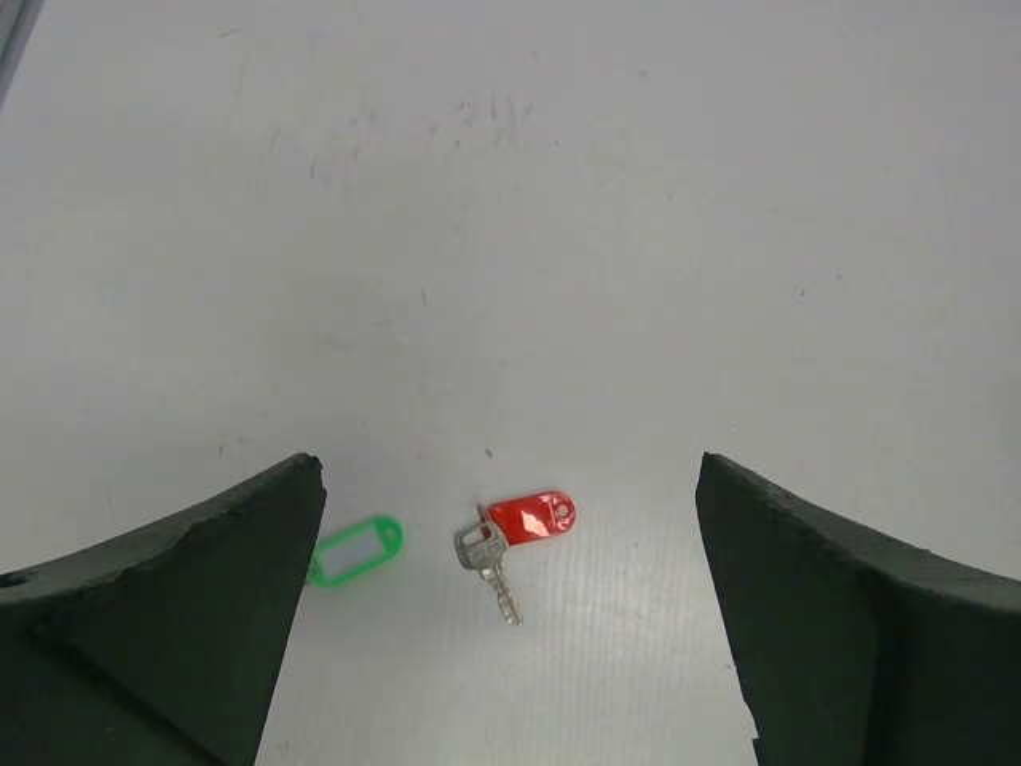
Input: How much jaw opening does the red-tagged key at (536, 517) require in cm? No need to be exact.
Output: 2 centimeters, roughly.
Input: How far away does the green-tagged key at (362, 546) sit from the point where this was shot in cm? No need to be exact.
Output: It's roughly 31 centimeters from the lens.
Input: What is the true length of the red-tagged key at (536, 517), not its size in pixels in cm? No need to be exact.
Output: Maybe 4 centimeters.
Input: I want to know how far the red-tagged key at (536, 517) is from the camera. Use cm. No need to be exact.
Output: The camera is 32 centimeters from the red-tagged key at (536, 517).
